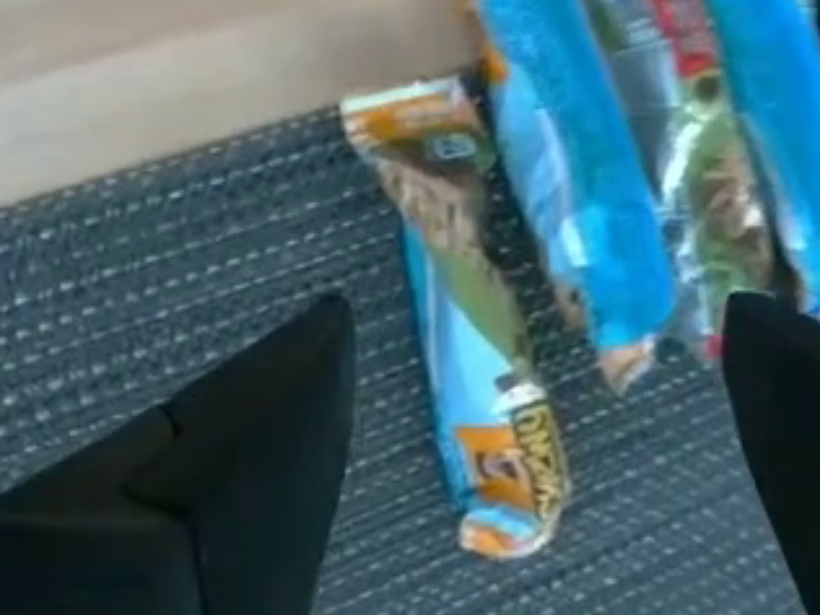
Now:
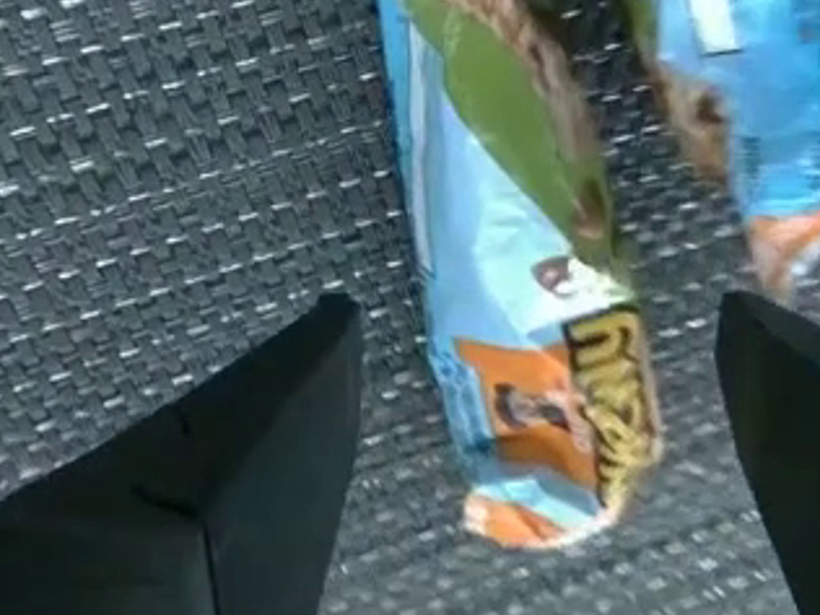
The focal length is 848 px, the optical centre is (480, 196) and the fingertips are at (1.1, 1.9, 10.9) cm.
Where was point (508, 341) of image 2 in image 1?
[481, 423]
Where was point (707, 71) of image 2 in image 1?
[573, 277]
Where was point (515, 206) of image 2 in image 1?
[484, 349]
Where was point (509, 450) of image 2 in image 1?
[484, 495]
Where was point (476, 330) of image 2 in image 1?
[464, 419]
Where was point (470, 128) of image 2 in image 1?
[461, 311]
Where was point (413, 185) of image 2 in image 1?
[429, 344]
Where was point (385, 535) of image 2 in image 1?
[410, 563]
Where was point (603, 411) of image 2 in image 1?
[534, 459]
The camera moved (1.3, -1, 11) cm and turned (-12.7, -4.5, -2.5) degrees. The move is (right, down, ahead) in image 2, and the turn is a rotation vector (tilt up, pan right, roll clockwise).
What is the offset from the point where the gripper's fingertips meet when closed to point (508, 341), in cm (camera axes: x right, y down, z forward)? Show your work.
In image 1: (481, 423)
Lens distortion: small
With the camera's turn undone = (481, 423) rotated by (12.7, 4.5, 2.5) degrees = (541, 231)
Shift in y = 231 - 341 = -110 px
Pixels from centre = 231 - 196 = 35 px
Depth = (focal length * move down - pixels from centre * move ahead) / shift = (848 * (-1) - 35 * 11) / (-110) = (-848 - 385) / (-110) = -1233 / (-110) = 11.2 cm
Right of the camera = (x - centre x) * depth / focal length = (508 - 480) * 11.2 / 848 = 0.4 cm
Down from the camera = (y - centre y) * depth / focal length = (341 - 196) * 11.2 / 848 = 1.9 cm
Offset = (right, down, depth) - fingertips = (0.4, 1.9, 11.2) - (1.1, 1.9, 10.9) = (-0.7, 0.0, 0.3) cm
Between the fingers? yes
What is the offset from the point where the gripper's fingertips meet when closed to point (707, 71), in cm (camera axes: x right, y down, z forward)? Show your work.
In image 1: (573, 277)
Lens distortion: small
With the camera's turn undone = (573, 277) rotated by (12.7, 4.5, 2.5) degrees = (642, 94)
Shift in x = 642 - 707 = -65 px
Pixels from centre = 642 - 480 = 162 px
Depth = (focal length * move right - pixels from centre * move ahead) / shift = (848 * 1.3 - 162 * 11) / (-65) = (1102.4 - 1782) / (-65) = -679.6 / (-65) = 10.5 cm
Right of the camera = (x - centre x) * depth / focal length = (707 - 480) * 10.5 / 848 = 2.8 cm
Down from the camera = (y - centre y) * depth / focal length = (71 - 196) * 10.5 / 848 = -1.5 cm
Offset = (right, down, depth) - fingertips = (2.8, -1.5, 10.5) - (1.1, 1.9, 10.9) = (1.7, -3.4, -0.4) cm
Between the fingers? no
